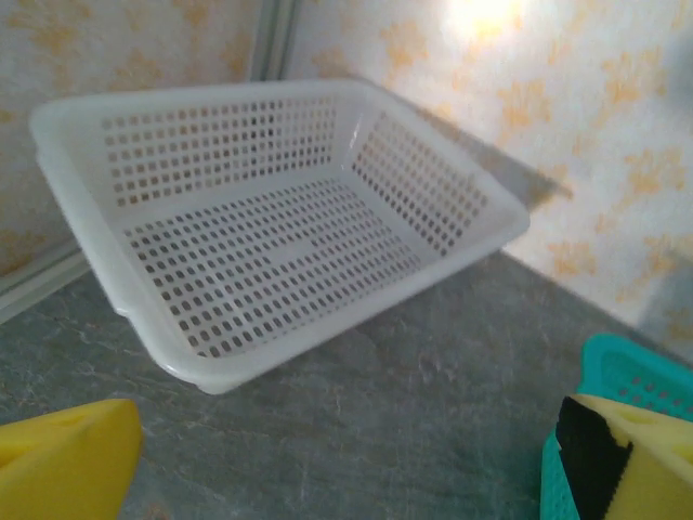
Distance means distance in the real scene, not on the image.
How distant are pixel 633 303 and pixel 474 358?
239 millimetres

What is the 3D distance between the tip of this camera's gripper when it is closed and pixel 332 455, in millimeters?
228

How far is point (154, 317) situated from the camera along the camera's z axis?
0.214 meters

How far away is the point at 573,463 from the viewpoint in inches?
3.47

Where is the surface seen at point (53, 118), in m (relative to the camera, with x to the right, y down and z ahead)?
(-0.203, -0.100, 0.297)

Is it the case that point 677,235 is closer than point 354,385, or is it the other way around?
point 354,385

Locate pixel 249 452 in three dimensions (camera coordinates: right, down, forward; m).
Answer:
(-0.061, 0.128, 0.284)

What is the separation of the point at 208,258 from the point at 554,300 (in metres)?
0.382

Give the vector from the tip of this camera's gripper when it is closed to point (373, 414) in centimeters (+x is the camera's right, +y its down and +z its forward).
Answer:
(2.3, 8.3, 23.4)

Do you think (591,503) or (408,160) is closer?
(591,503)

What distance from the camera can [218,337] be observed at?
0.333 metres

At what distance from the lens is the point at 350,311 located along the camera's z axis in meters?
0.253

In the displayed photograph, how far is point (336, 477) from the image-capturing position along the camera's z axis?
0.289m

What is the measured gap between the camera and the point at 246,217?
436 mm

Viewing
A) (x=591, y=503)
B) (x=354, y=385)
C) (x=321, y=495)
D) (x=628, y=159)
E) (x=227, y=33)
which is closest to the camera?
(x=591, y=503)

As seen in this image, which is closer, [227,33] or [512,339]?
[512,339]

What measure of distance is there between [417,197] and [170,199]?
0.257 m

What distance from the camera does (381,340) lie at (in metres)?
0.378

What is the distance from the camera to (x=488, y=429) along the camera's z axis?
347 mm

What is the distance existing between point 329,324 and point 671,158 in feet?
1.255

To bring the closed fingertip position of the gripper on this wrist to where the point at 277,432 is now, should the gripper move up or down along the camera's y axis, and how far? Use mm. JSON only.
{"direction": "down", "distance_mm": 86}

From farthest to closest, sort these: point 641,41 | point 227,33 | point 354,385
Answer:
point 227,33
point 641,41
point 354,385

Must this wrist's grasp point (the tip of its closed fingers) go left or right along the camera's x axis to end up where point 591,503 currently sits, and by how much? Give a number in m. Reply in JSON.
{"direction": "right", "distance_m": 0.048}

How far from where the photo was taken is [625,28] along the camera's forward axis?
1.207ft

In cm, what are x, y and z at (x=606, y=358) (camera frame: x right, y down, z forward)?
(19.0, 6.9, 30.2)

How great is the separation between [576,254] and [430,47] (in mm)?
285

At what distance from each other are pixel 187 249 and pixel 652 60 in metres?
0.444
